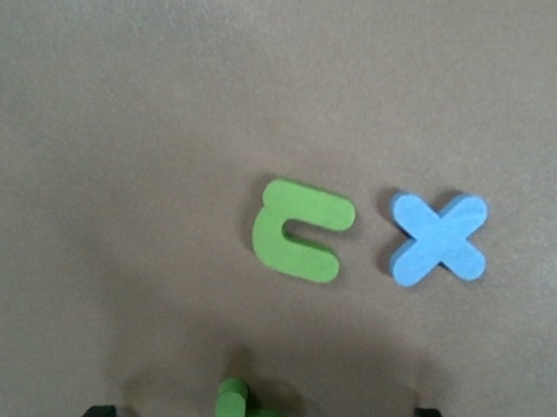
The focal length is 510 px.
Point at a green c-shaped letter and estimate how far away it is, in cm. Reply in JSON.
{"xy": [290, 255], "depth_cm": 13.3}
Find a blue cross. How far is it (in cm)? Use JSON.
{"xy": [439, 235], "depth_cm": 13.1}
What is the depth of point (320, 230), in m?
0.139
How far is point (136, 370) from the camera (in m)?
0.148
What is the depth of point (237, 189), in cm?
13.7
